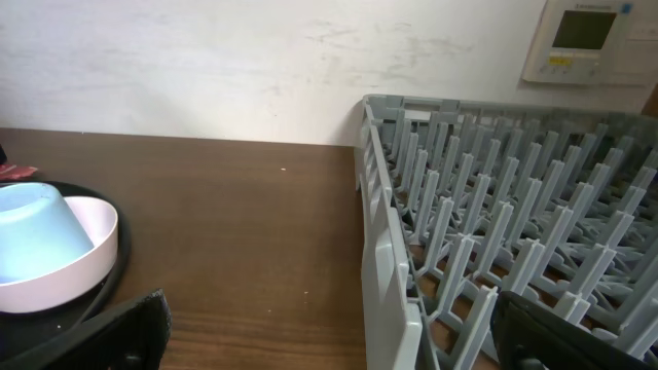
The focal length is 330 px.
<question>Pixel column 289, row 38 — depth?</question>
<answer>About 53.1 cm.</answer>
<question>Please report the distance between the lens and pixel column 651, row 139.</question>
<answer>About 48.3 cm.</answer>
<question>Can you tell how far pixel column 78, row 178 is from the camera?</question>
<answer>About 47.5 cm.</answer>
<question>What is the direct line distance between pixel column 78, row 178 and pixel column 651, row 139?</question>
<answer>About 83.2 cm.</answer>
<question>Distance of pixel column 374, row 150 from the lens?</question>
<answer>About 33.3 cm.</answer>
<question>Checking: how far is pixel column 374, row 150 from pixel column 415, row 245?</question>
<answer>About 12.1 cm.</answer>
